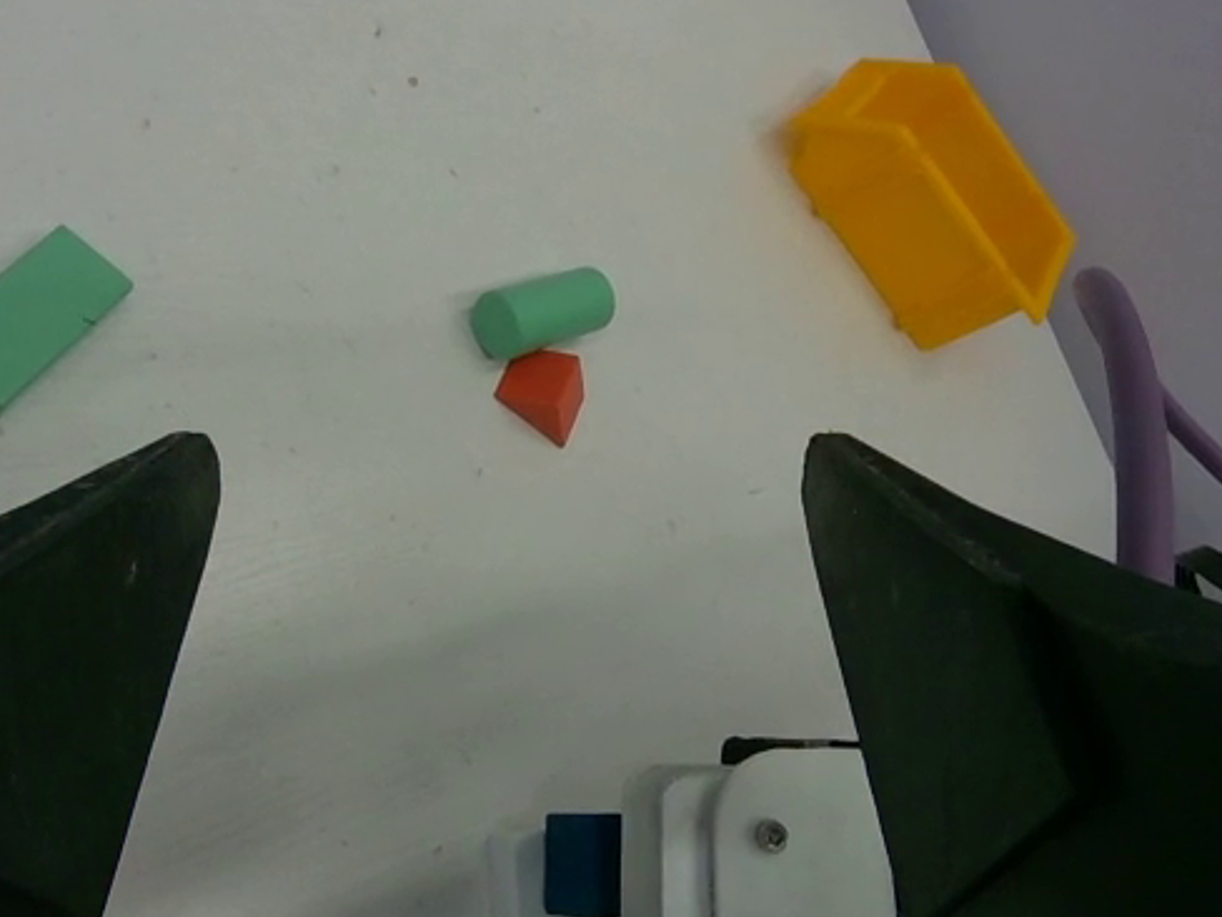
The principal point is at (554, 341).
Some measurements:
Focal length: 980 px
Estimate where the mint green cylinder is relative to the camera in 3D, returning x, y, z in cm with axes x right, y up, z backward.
(-1.4, 0.9, -39.5)

